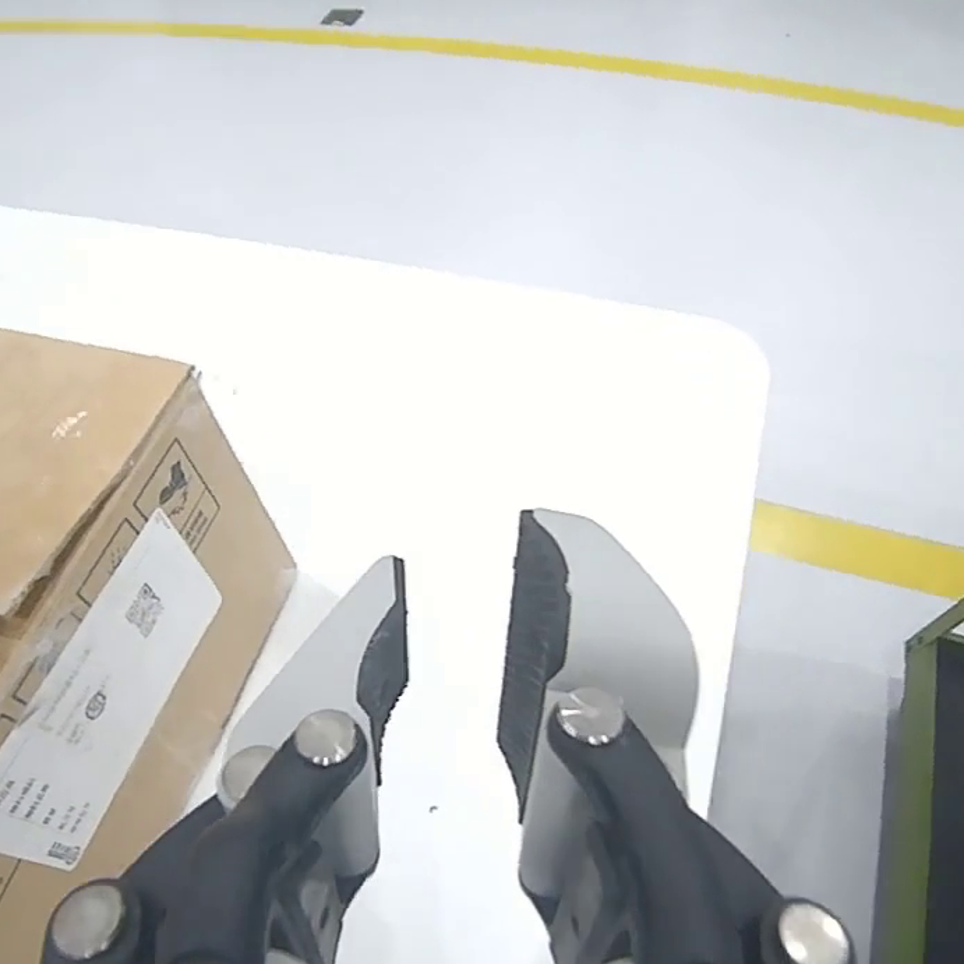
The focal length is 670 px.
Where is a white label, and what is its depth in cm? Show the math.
Position in the image: (85, 698)
Opposite edges: (5, 854), (199, 559)
Apparent size = √((199 - 5)² + (854 - 559)²) = 353 px
True size ≈ 12.8 cm
Depth = focal length × true size / apparent size = 670 × 12.8 / 353 = 24.3 cm
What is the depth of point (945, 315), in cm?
131.4
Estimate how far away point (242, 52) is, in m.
1.962
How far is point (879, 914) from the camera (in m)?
0.814
